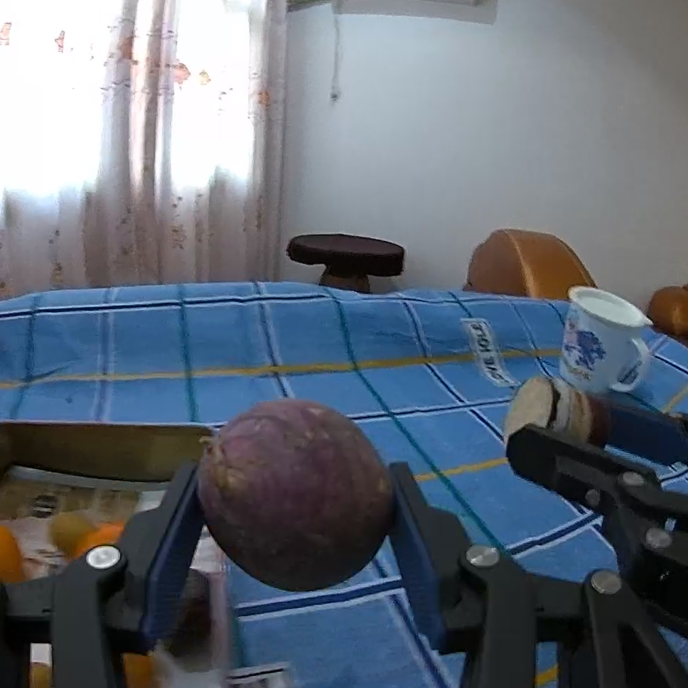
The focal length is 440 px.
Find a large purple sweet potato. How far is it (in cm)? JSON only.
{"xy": [296, 491], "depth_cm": 8.6}
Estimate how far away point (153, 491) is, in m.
0.245
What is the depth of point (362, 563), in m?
0.094
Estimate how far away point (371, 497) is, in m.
0.092
